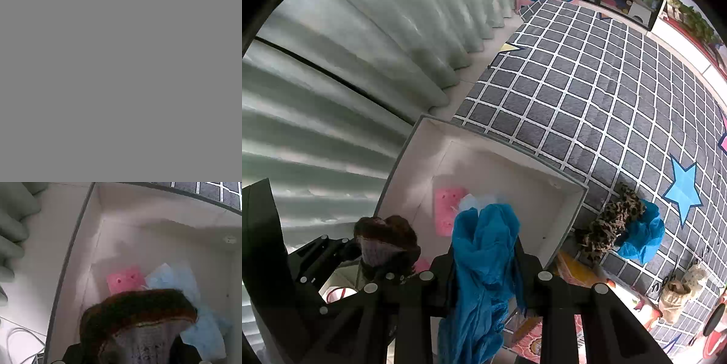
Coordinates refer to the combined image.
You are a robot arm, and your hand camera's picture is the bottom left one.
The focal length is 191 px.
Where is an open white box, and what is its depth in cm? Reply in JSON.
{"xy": [86, 219], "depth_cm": 17.2}
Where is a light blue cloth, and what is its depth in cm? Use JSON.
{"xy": [179, 281], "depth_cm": 21.3}
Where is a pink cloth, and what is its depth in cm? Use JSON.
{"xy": [124, 281], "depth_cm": 21.7}
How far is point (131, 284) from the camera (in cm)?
21.4
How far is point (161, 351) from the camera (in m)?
0.078
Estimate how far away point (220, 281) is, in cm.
25.1
